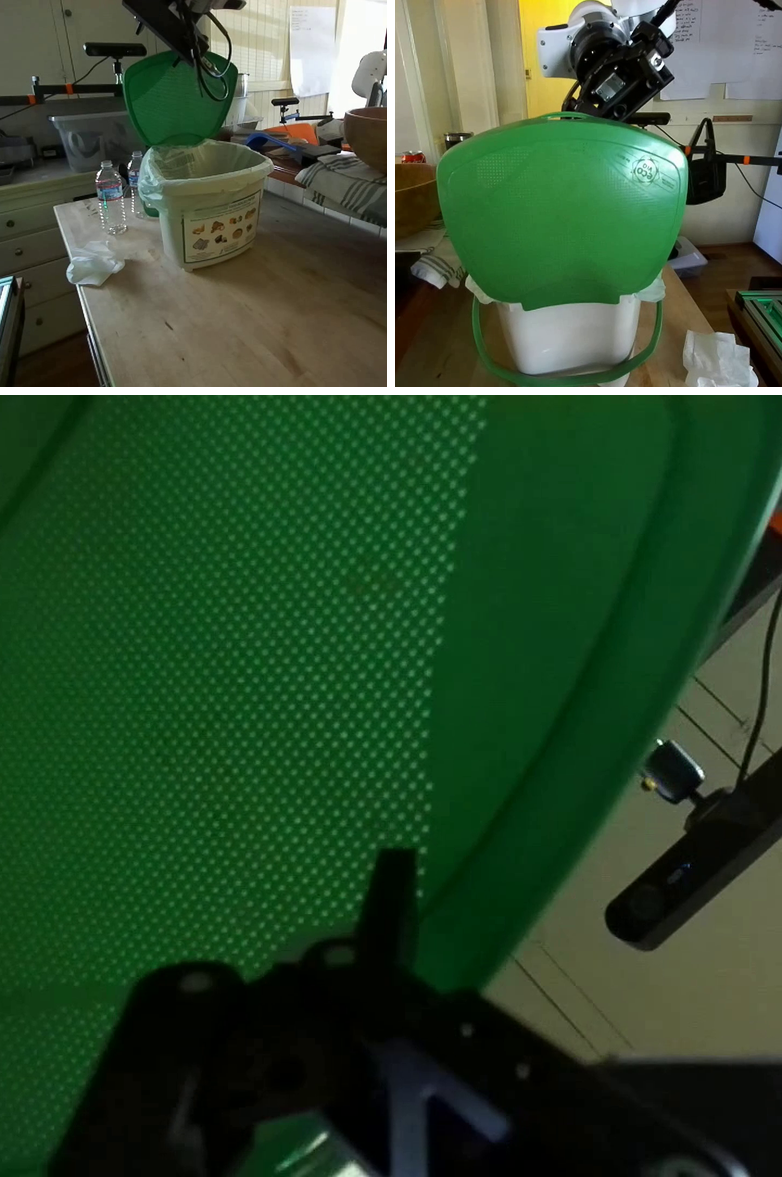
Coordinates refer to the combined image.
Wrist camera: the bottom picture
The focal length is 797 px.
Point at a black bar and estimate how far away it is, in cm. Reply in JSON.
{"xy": [737, 828], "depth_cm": 42.9}
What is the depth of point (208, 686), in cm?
19.4
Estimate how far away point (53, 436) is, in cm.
21.2
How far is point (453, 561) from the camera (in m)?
0.175
